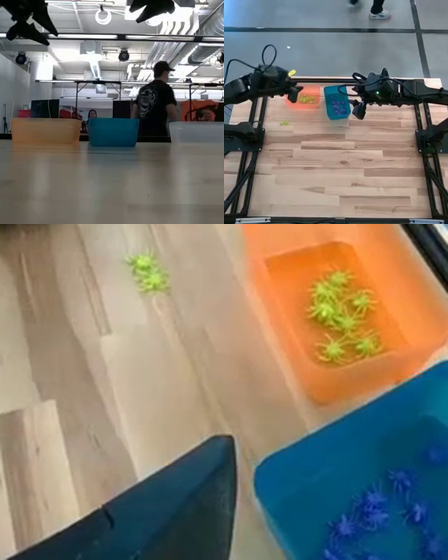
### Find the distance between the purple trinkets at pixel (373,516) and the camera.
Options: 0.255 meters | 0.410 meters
0.410 meters

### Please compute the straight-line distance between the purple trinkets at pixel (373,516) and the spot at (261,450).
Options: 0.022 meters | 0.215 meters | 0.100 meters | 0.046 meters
0.100 meters

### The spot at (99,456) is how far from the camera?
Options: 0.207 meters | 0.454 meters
0.454 meters

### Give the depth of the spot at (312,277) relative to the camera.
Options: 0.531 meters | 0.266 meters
0.531 meters

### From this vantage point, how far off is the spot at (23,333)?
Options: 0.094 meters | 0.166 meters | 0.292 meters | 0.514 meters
0.514 meters

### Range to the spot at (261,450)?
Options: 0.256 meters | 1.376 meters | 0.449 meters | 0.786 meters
0.449 meters

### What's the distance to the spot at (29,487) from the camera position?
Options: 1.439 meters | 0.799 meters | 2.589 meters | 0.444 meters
0.444 meters

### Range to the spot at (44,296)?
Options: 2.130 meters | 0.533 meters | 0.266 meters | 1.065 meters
0.533 meters

